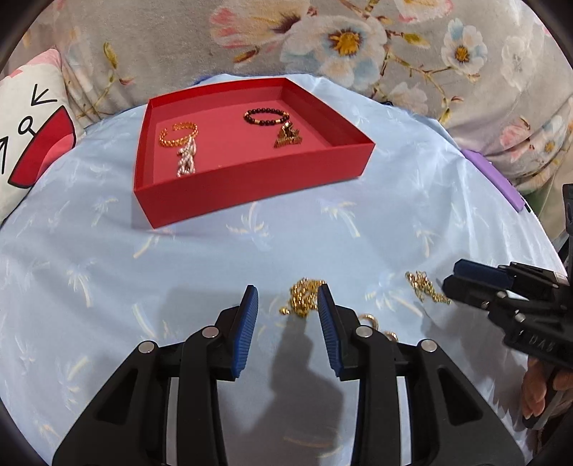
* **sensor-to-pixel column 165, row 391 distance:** 5.6 centimeters
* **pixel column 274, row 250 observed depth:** 17.4 centimeters
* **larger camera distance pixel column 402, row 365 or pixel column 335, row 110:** pixel column 335, row 110
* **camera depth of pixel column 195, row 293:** 14.1 centimeters
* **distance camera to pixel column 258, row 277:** 15.6 centimeters
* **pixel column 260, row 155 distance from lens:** 25.5 centimeters
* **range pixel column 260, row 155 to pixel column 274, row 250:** 13.6 centimeters
